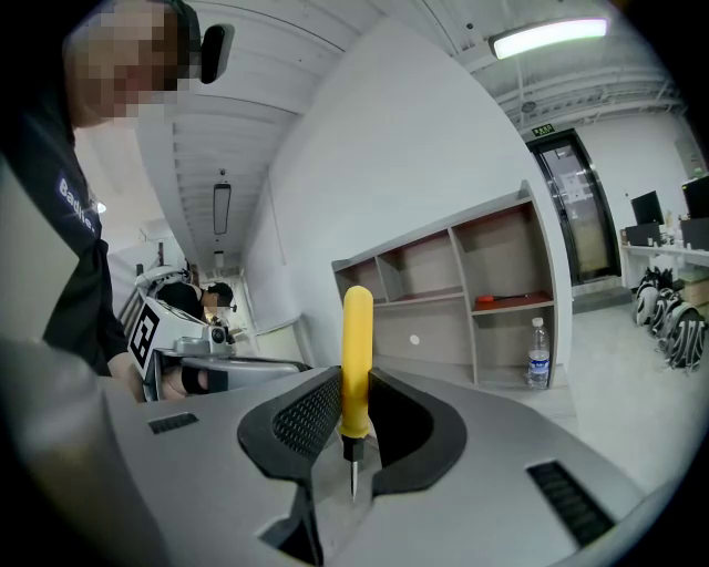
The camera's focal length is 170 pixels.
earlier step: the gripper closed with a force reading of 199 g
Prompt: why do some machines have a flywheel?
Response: a flywheel stores rotational energy and helps keep the machine's speed steady.

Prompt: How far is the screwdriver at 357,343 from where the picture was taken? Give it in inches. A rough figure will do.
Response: 4 inches.

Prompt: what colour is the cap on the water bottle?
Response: the bottle's cap is white.

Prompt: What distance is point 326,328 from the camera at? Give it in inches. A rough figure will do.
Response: 52 inches.

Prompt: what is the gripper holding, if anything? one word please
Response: screwdriver

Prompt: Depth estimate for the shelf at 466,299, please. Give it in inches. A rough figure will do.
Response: 18 inches.

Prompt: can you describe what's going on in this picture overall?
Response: a black gripper is holding a yellow-handled screwdriver in a white-walled room, with a grey shelving unit behind it that has a water bottle and a red-handled tool on it. a person in a dark shirt stands on the left, and there's a glass door and a desk with monitors off to the right.

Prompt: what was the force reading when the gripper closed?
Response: 199 g

